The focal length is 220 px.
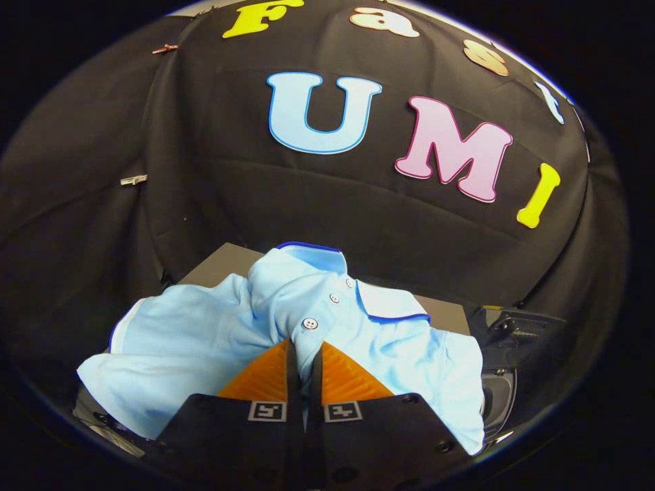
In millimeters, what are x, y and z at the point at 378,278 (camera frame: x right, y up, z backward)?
(205, -150, -857)

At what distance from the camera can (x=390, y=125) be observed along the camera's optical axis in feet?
1.81

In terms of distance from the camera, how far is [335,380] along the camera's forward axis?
0.09 meters

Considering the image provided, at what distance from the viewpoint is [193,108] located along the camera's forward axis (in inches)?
20.96

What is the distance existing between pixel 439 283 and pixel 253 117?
3.299ft

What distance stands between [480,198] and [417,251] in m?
0.34

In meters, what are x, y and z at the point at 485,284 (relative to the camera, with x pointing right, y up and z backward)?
(0.745, -0.198, -0.811)

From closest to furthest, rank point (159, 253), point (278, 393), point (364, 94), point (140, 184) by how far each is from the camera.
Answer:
1. point (278, 393)
2. point (364, 94)
3. point (140, 184)
4. point (159, 253)

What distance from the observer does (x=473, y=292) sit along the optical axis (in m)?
0.84

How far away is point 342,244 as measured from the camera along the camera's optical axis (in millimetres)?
792

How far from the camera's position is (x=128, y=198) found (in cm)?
56.3

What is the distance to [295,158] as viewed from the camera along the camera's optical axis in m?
0.64

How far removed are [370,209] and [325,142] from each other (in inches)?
11.21

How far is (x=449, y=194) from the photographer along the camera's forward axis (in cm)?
64.1

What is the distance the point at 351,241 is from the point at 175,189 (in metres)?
0.75

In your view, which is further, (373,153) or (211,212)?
(211,212)

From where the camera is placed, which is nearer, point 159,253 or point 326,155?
point 326,155
